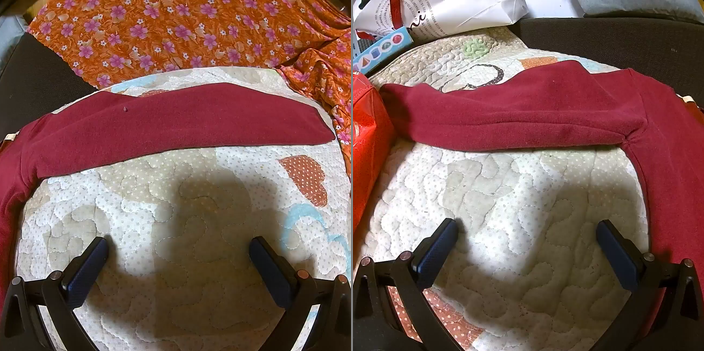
Measured point to point, pixel (637,210) and the quilted white mat near (518,189) are 9.8 cm apart.
The additional distance from the camera to pixel (544,93), beyond pixel (637,210), is 3.3 cm.
As for the quilted white mat near (518,189) and pixel (603,244), the farther away is the quilted white mat near (518,189).
The z-distance from the camera to pixel (553,119) is 12.6 cm.
Pixel (535,304) is at a depth of 7.8 cm.
A straight line from pixel (544,93) to pixel (587,290) would be 16.4 cm long.
The camera sees pixel (394,242) at a depth of 9.2 cm.
The distance from pixel (535,304) to pixel (394,242) is 11.3 cm.
